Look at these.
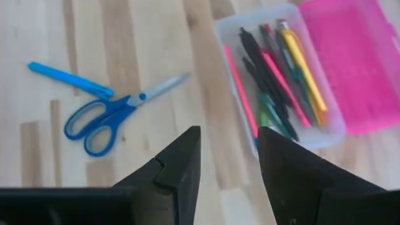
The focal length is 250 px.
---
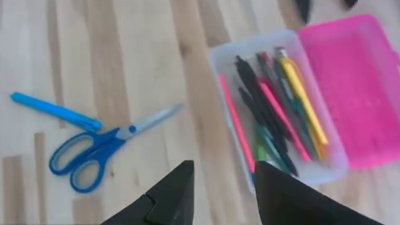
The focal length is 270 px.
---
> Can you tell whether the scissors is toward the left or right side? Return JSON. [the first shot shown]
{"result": "left"}
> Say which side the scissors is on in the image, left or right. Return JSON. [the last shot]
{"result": "left"}
